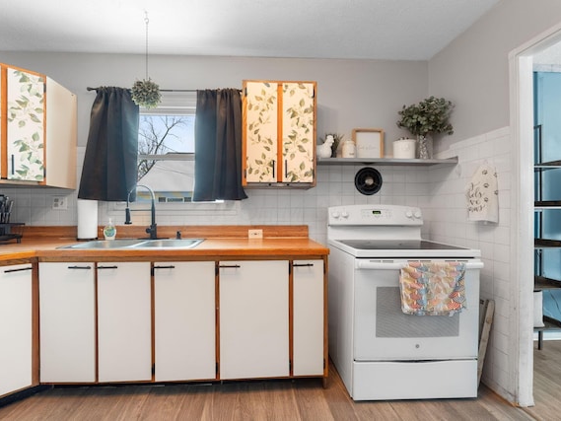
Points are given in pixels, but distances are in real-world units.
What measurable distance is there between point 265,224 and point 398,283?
1181 mm

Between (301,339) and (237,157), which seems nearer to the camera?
(301,339)

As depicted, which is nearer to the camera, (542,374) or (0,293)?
(0,293)

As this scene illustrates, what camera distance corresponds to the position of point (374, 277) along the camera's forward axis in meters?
1.96

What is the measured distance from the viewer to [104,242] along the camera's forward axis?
8.07 ft

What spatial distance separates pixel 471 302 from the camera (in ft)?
6.52

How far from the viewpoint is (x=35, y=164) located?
7.07ft

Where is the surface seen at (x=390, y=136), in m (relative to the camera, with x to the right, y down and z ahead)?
(0.95, -0.64, 2.86)

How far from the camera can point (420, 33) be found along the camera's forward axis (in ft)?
7.97

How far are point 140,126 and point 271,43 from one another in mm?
1277

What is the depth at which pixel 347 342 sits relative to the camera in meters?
2.07

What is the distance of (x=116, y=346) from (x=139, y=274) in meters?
0.46

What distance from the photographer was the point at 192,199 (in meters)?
2.63

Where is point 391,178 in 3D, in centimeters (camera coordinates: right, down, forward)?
(97, -27, 288)

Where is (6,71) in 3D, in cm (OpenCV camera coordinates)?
(-176, -89, 202)

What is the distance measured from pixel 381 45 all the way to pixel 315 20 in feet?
2.18

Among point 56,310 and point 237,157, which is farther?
point 237,157

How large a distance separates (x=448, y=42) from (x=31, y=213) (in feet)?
11.8

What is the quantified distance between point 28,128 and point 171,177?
1.01 meters

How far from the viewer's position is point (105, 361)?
195 cm

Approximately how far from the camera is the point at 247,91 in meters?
2.34
